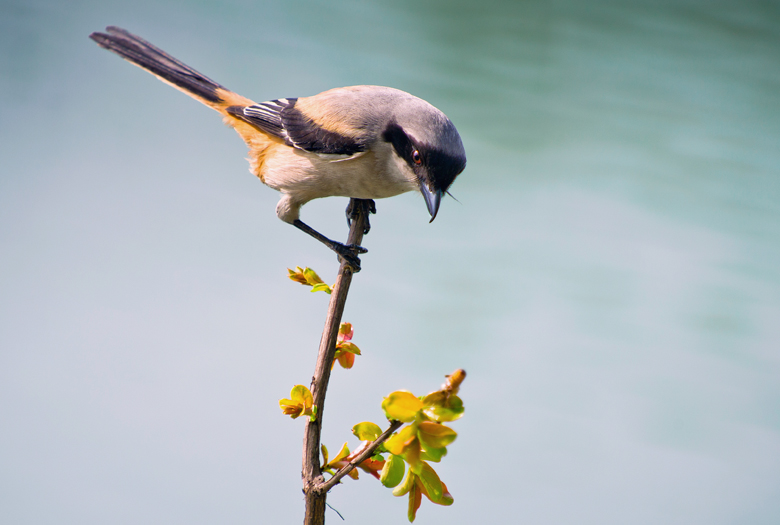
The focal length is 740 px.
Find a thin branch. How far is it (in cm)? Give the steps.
Position in the image: (325, 373)
Opposite edges: (304, 523), (355, 199)
Span in pixels = √((355 - 304)² + (523 - 199)²) = 328 px
True span ≈ 16.4 cm
Distance = focal length × true span / span in pixels = 740 × 16.4 / 328 = 37.0 cm
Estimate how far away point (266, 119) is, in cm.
50.9
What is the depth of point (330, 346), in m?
0.37
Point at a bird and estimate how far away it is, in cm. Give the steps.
Position in the image: (324, 137)
Opposite edges: (90, 35), (450, 182)
Span in pixels = √((450 - 90)² + (182 - 35)²) = 389 px
True span ≈ 24.6 cm
Distance = focal length × true span / span in pixels = 740 × 24.6 / 389 = 46.8 cm
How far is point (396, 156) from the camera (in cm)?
44.8
